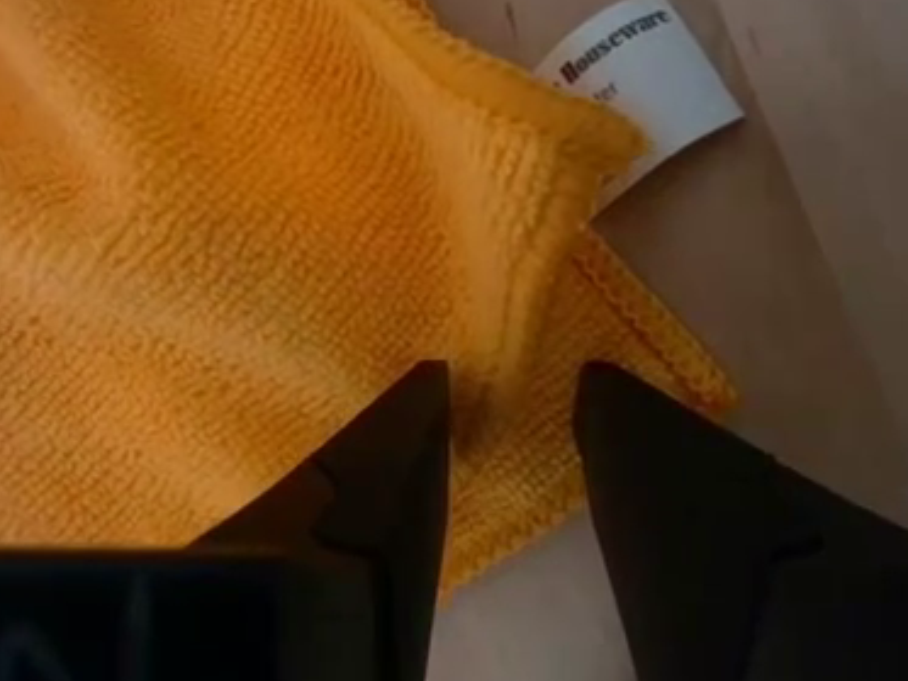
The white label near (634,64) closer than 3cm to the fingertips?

nope

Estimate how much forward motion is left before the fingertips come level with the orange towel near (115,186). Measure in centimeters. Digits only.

0.7

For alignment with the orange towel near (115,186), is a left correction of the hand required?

yep

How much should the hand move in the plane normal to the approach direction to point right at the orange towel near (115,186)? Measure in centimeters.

left by 5.6, up by 3.0

